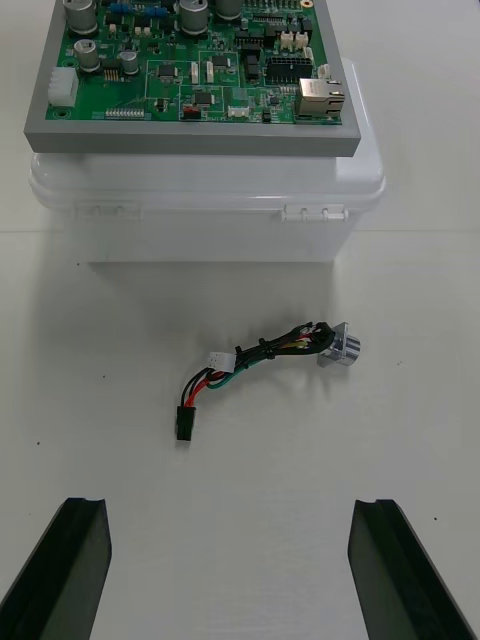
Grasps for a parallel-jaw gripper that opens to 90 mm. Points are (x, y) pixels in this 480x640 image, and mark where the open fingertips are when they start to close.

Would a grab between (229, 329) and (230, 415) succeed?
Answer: Yes

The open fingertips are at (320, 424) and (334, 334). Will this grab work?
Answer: No

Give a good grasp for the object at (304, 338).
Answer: [[224, 344], [250, 386]]

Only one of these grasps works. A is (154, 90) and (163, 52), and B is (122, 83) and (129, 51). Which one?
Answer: B

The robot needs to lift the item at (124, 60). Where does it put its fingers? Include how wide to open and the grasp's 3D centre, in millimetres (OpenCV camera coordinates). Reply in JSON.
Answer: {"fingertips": [[130, 37], [131, 97]], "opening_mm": 56, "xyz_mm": [-63, -155, 237]}

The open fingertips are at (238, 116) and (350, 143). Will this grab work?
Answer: No

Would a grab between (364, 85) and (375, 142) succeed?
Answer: No

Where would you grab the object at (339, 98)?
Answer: [[281, 98], [353, 112]]

